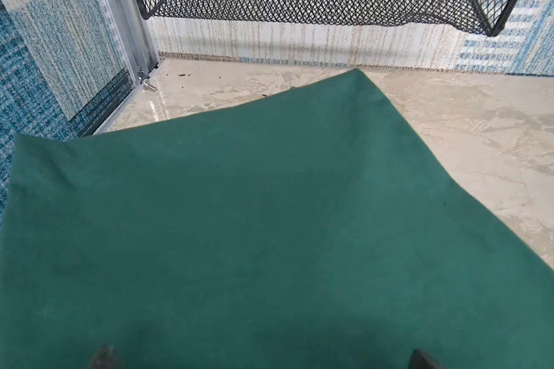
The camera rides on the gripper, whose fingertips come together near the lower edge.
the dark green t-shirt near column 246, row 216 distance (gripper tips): 0.082 m
